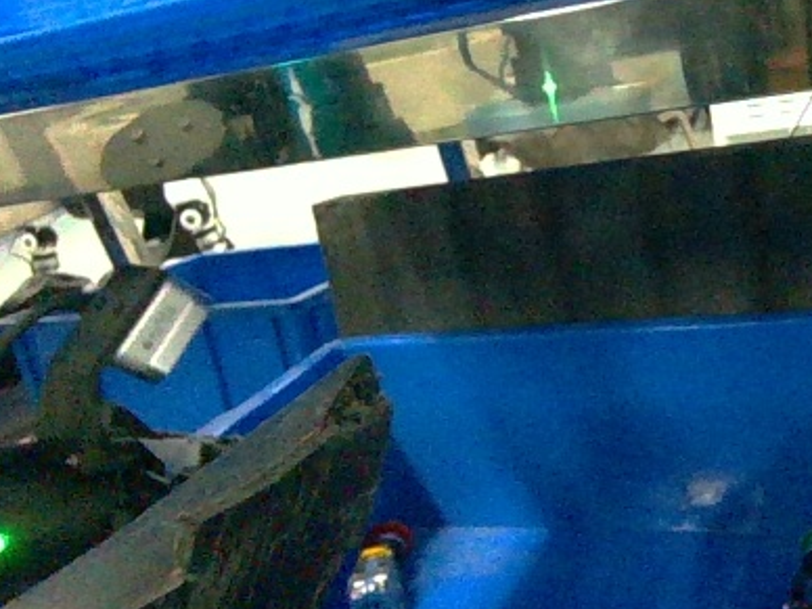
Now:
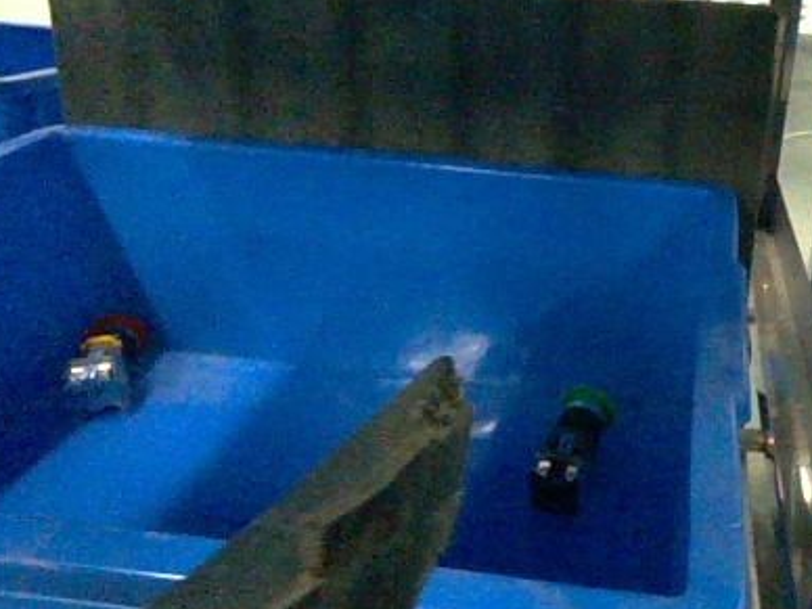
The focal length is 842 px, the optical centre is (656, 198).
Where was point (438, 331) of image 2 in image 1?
[672, 483]
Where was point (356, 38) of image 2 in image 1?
[559, 224]
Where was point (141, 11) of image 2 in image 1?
[387, 232]
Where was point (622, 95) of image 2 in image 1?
[806, 233]
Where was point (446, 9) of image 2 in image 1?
[632, 184]
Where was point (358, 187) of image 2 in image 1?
[581, 357]
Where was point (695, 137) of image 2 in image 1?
out of view
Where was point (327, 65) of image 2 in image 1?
[539, 252]
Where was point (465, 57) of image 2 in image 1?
[655, 224]
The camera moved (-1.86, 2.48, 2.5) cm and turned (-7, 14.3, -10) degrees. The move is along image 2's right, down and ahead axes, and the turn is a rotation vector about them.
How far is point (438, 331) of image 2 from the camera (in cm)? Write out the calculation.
In image 1: (672, 483)
Lens distortion: small
With the camera's turn undone = (672, 483) rotated by (7, -14.3, 10) degrees = (421, 360)
Shift in y = 360 - 331 = 29 px
Pixels from centre = 360 - 198 = 162 px
Depth = (focal length × move down - pixels from centre × move ahead) / shift = (842 × 2.48 - 162 × 2.5) / 29 = (2088.16 - 405) / 29 = 1683.16 / 29 = 58.0 cm
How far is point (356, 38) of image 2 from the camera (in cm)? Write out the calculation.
In image 1: (559, 224)
Lens distortion: small
With the camera's turn undone = (559, 224) rotated by (7, -14.3, 10) degrees = (341, 82)
Shift in y = 82 - 38 = 44 px
Pixels from centre = 82 - 198 = -116 px
Depth = (focal length × move down - pixels from centre × move ahead) / shift = (842 × 2.48 - (-116) × 2.5) / 44 = (2088.16 - (-290)) / 44 = 2378.16 / 44 = 54.0 cm
